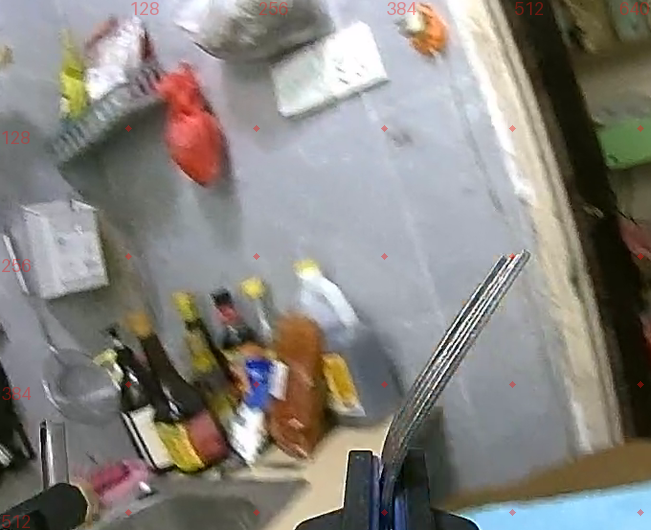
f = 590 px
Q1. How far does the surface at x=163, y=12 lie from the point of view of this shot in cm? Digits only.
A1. 94.3

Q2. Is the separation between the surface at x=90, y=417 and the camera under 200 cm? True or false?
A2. true

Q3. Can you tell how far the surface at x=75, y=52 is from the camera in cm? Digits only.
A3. 99.7

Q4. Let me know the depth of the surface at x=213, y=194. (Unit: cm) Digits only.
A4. 98.4

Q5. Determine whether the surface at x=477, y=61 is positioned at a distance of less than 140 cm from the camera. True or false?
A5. true

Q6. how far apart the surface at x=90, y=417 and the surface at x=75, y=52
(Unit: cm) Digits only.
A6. 67.0

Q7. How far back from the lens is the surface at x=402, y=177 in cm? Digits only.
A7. 80.7

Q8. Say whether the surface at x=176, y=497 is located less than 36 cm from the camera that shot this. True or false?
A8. false

